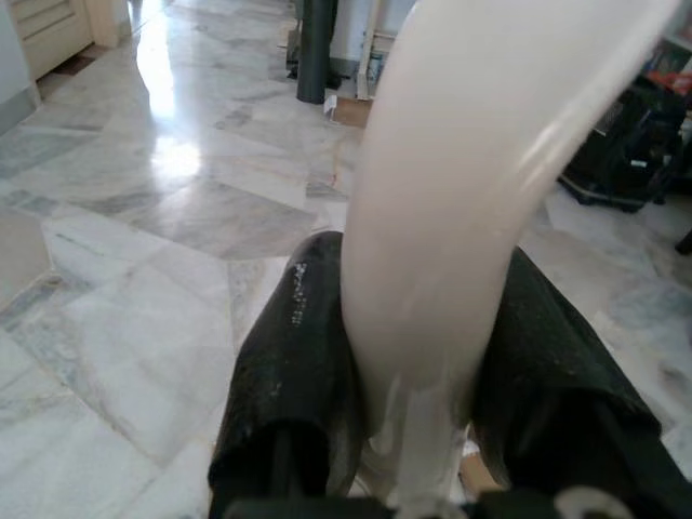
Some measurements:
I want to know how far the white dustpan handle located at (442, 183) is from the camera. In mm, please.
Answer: approximately 93 millimetres
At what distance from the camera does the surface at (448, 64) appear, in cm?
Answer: approximately 8.8 centimetres
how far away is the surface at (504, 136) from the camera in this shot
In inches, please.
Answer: approximately 3.4 inches
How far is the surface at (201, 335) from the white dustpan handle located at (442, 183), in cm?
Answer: approximately 91.3 centimetres
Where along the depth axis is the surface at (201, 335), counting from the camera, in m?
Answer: approximately 0.924 metres
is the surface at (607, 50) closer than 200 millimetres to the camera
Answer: yes
